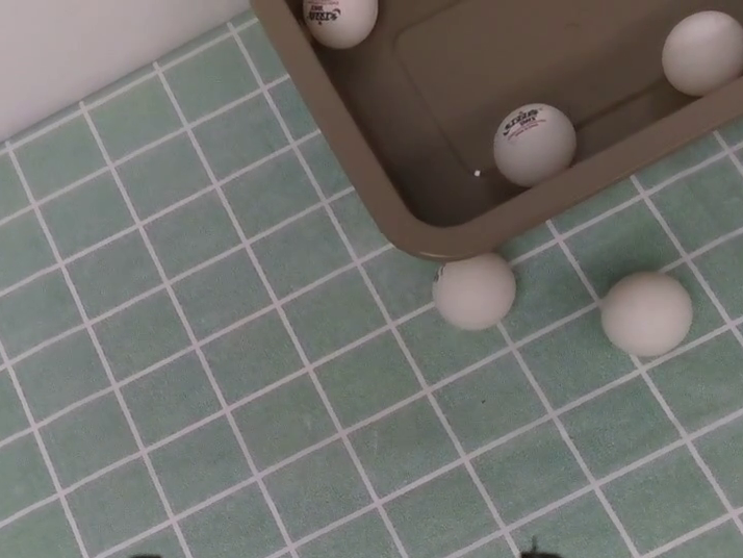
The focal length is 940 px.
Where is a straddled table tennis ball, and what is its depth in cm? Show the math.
Location: (644, 305)
Endpoints: (647, 272), (647, 356)
Span in the image = 356 - 272 = 84 px
Physical span ≈ 3.9 cm
Distance = focal length * physical span / span in the image = 940 * 3.9 / 84 = 43.6 cm
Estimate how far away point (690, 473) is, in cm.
44.3
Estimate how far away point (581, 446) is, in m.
0.453
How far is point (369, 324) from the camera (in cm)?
48.4
